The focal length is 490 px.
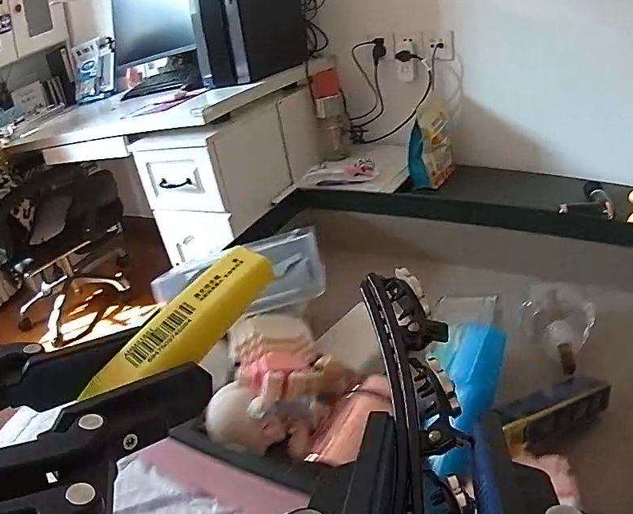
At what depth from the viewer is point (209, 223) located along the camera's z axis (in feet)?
3.94

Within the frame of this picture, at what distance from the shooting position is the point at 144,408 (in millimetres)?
132

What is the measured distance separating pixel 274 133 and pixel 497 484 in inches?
48.03

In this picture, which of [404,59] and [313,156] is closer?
[404,59]

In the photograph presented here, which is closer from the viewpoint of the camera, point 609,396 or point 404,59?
point 609,396

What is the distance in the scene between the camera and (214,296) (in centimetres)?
16.9

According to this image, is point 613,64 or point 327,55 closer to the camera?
point 613,64

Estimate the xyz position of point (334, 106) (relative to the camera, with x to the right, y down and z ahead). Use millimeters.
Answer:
(36, -416, 1329)

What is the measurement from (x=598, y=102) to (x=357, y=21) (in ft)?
2.29

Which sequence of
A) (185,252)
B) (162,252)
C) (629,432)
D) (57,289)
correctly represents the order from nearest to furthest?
1. (629,432)
2. (185,252)
3. (57,289)
4. (162,252)

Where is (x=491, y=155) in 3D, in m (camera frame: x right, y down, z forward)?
(0.472, -0.288, 1.282)

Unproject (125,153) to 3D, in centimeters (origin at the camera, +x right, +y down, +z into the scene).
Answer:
(-52.1, -27.8, 123.7)

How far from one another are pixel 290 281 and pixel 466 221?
150mm

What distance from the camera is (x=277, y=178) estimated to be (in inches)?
50.42

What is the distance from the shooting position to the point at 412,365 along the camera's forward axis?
0.397 feet

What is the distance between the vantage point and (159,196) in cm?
124.7

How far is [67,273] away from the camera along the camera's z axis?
71.09 inches

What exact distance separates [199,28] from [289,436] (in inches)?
46.71

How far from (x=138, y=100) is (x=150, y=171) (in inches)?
18.14

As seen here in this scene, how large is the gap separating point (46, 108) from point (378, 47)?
1.54 m

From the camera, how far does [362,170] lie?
121.0 centimetres

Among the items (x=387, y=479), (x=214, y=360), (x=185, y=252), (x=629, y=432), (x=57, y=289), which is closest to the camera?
(x=387, y=479)

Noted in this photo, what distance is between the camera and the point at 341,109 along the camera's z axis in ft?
4.44
